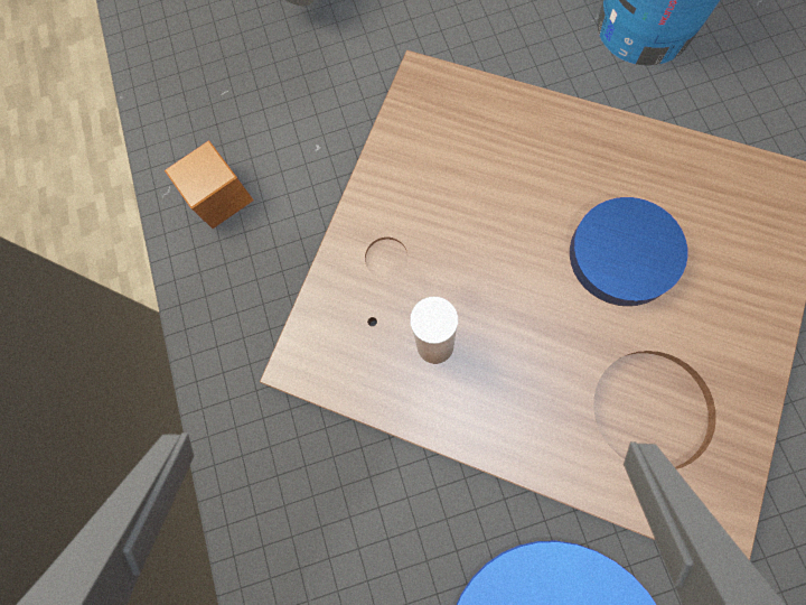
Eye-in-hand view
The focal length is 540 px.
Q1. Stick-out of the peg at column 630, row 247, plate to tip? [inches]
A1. approx. 0.4 inches

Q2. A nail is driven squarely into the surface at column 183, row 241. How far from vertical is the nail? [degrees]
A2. approx. 0 degrees

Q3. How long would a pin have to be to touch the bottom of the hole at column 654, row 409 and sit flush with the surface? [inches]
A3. approx. 0.3 inches

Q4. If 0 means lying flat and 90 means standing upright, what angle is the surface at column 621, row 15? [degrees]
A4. approx. 88 degrees

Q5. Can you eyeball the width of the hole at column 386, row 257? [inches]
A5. approx. 0.8 inches

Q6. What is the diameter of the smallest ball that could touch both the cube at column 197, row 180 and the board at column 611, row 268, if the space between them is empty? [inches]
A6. approx. 1.8 inches

